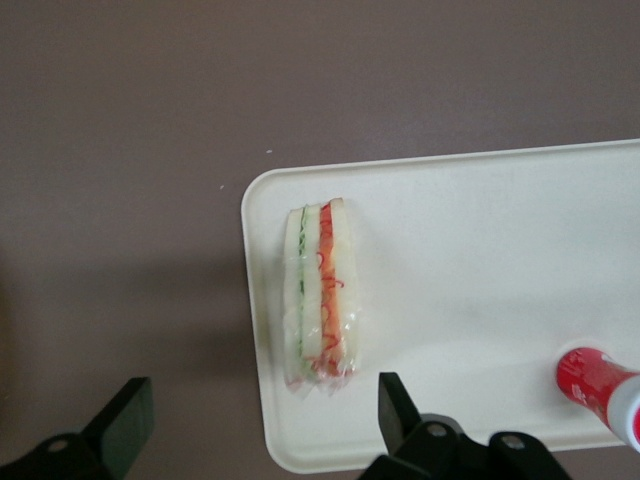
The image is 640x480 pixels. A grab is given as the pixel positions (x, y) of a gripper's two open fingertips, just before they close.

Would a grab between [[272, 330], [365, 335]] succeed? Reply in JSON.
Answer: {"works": true}

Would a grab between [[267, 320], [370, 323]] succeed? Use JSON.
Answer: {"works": true}

